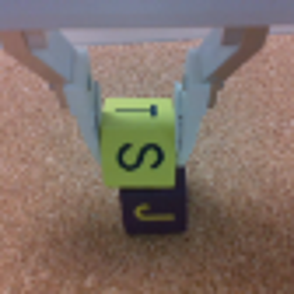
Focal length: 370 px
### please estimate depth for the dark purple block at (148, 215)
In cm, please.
19.9

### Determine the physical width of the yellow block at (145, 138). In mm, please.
34

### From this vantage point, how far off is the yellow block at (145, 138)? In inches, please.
7.0

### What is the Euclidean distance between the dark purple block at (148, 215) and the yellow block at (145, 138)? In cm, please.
4.6

